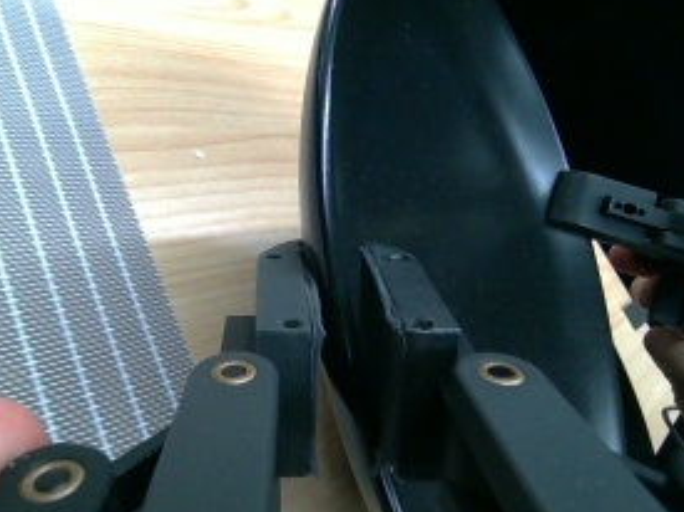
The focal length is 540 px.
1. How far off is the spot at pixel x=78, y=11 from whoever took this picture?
about 221 millimeters
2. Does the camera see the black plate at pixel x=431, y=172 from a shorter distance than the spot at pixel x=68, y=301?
no
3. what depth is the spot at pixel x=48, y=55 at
about 199 millimeters
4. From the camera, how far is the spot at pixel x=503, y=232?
about 229 millimeters
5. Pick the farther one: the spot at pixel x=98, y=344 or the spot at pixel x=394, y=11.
the spot at pixel x=394, y=11
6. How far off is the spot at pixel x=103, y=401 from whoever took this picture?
about 155 millimeters
